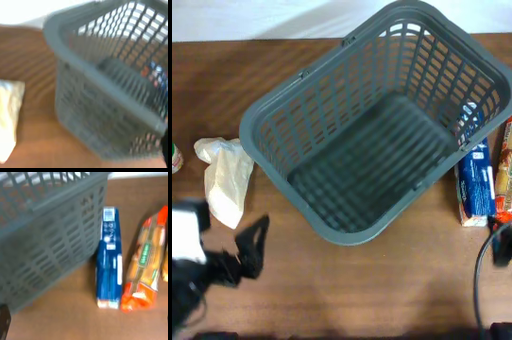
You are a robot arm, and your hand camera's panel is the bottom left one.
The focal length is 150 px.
Q: How far laterally do the gripper fingers have to travel to be aligned with the blue box seen at 109,256?
(A) 4.4 cm left
(B) 4.4 cm right
A: B
Q: How far does the TCP still need to travel forward to reach the level of the blue box seen at 109,256?
(A) 8.6 cm
(B) 15.2 cm
(C) 4.9 cm
(D) 26.7 cm
A: D
